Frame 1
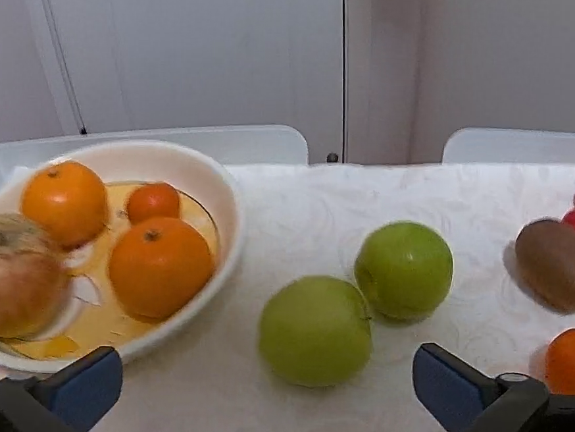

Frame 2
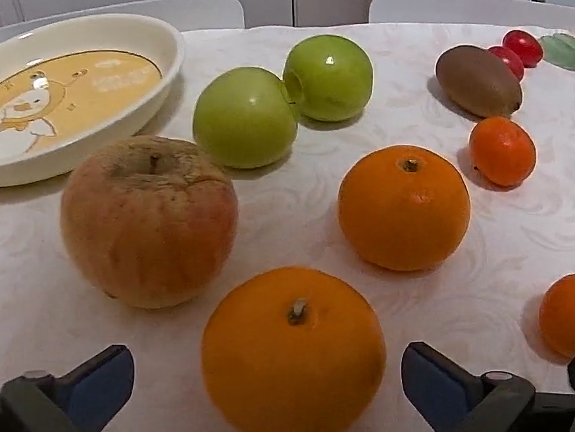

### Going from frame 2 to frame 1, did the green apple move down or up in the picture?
down

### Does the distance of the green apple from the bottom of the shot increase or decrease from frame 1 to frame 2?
increase

